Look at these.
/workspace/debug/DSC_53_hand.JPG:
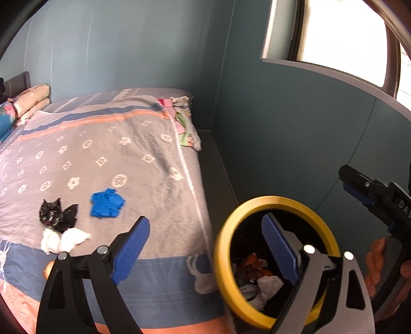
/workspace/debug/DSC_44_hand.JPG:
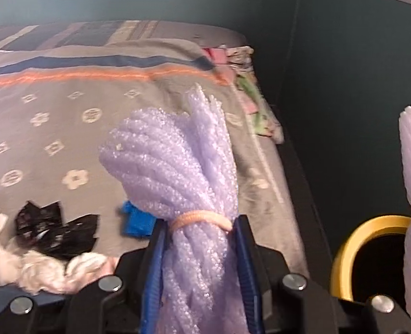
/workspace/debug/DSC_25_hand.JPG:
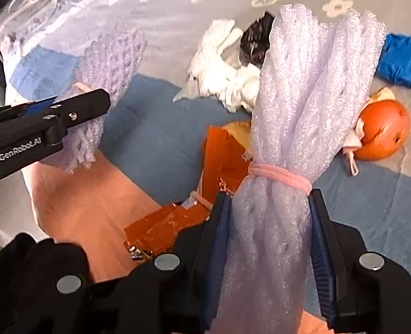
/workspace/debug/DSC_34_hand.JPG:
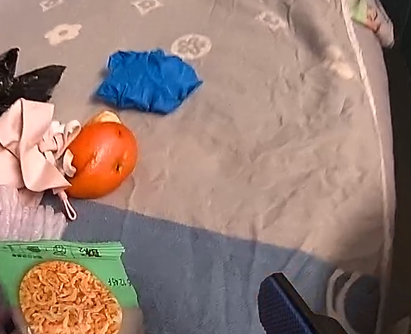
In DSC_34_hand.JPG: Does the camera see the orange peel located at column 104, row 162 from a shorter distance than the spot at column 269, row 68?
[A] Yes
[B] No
[A] Yes
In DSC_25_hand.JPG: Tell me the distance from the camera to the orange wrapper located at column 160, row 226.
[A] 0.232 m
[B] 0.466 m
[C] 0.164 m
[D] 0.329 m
[A] 0.232 m
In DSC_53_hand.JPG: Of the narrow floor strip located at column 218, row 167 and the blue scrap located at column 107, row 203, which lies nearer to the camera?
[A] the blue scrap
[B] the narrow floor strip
[A] the blue scrap
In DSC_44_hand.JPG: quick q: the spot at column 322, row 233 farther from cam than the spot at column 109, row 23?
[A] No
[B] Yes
[A] No
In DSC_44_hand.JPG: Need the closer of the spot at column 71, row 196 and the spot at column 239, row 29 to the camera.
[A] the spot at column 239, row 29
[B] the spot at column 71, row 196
[B] the spot at column 71, row 196
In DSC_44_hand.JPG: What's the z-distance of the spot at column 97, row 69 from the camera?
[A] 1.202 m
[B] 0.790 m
[B] 0.790 m
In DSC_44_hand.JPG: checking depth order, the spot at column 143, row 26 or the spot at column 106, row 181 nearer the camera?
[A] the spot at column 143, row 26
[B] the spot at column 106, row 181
[B] the spot at column 106, row 181
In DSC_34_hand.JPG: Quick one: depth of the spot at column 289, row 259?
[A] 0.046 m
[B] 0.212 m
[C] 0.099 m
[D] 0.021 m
[B] 0.212 m
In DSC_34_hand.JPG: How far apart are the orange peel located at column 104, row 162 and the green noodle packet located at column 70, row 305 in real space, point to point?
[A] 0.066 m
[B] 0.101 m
[B] 0.101 m
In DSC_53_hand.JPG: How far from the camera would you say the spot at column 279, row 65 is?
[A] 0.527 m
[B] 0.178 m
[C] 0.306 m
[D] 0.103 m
[A] 0.527 m
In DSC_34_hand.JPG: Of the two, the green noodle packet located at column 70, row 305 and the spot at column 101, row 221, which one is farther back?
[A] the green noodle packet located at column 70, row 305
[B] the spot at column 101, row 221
[B] the spot at column 101, row 221
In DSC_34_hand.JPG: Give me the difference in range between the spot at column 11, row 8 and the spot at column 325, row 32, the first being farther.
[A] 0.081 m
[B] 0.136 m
[A] 0.081 m
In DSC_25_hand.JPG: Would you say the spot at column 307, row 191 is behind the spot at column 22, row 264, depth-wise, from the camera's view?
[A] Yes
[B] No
[B] No
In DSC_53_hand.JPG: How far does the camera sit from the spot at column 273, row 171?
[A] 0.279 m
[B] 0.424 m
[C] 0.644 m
[C] 0.644 m
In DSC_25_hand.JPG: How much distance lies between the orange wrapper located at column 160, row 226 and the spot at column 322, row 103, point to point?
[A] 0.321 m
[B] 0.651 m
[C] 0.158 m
[C] 0.158 m
